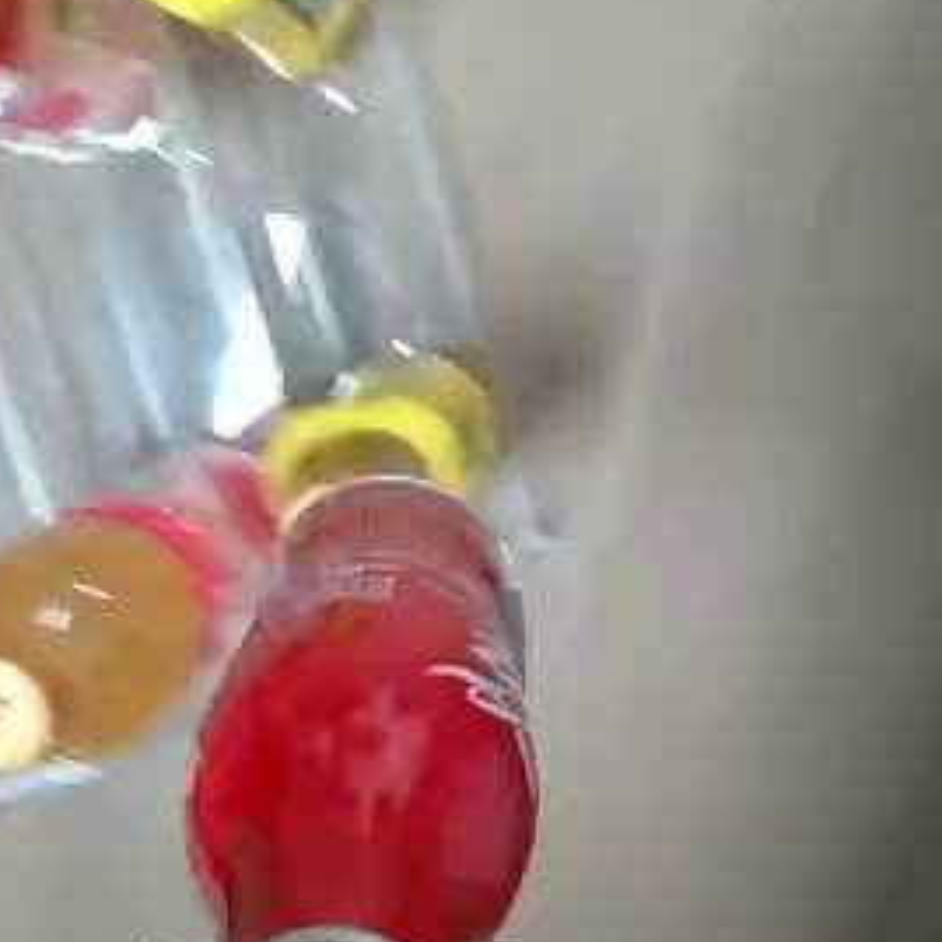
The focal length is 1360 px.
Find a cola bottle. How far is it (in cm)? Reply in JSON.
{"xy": [358, 754], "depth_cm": 17.4}
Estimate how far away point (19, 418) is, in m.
0.605
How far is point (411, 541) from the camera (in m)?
0.240
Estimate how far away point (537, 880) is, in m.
0.634
